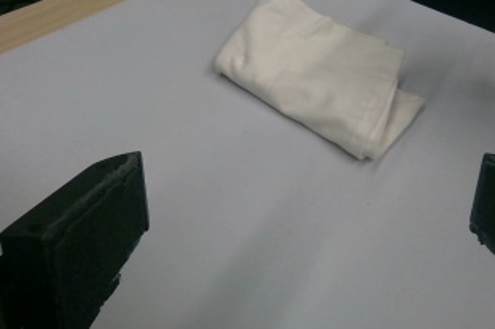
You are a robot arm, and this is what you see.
the cloth seen at (315, 72) longest visible dimension = 20.0 cm.
